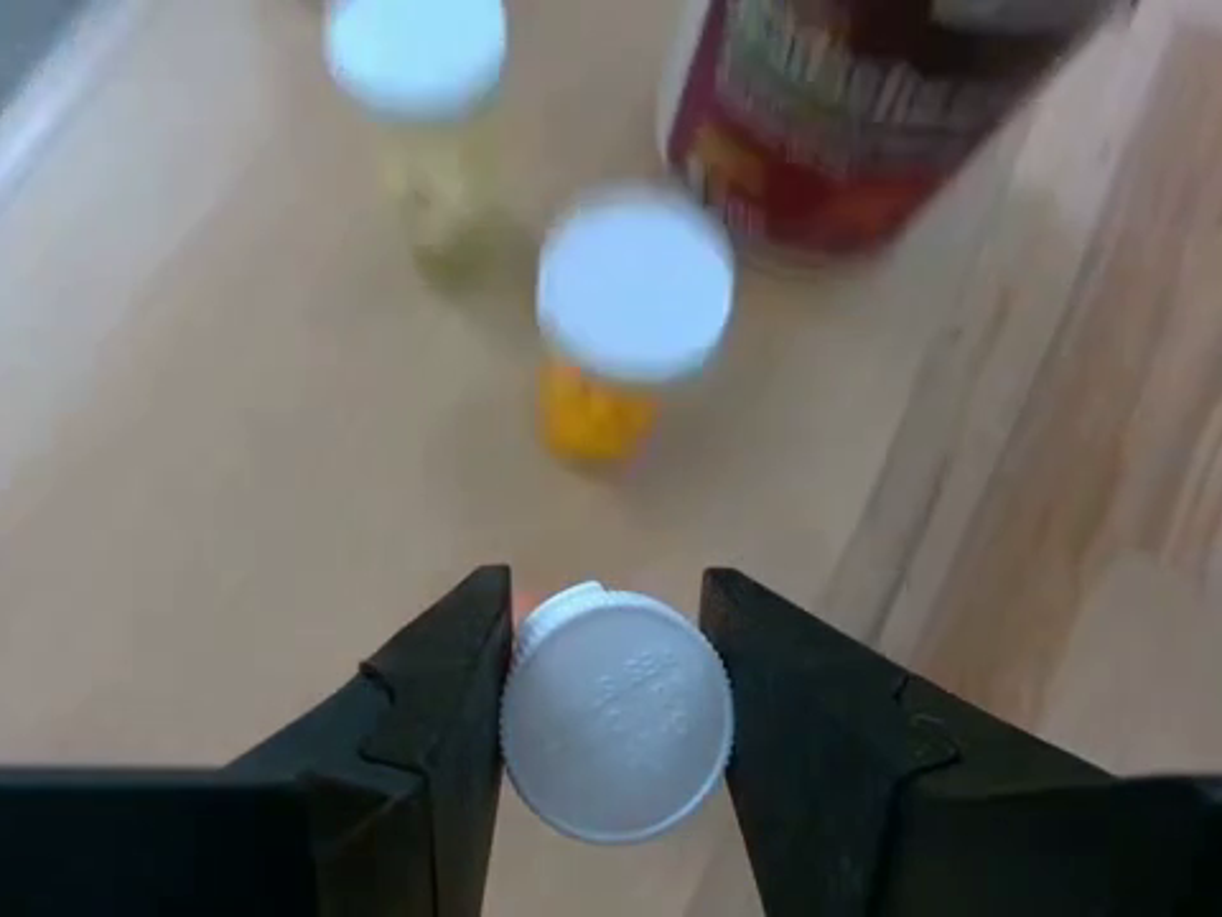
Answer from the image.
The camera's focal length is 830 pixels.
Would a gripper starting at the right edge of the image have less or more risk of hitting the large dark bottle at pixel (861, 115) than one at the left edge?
more
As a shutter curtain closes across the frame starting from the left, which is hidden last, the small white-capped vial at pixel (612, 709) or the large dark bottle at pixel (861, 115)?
the large dark bottle
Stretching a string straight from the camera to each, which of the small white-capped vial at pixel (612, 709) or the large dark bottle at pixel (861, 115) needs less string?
the small white-capped vial
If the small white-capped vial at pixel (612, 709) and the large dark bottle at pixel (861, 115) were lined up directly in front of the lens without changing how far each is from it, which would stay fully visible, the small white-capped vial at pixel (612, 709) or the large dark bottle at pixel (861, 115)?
the small white-capped vial
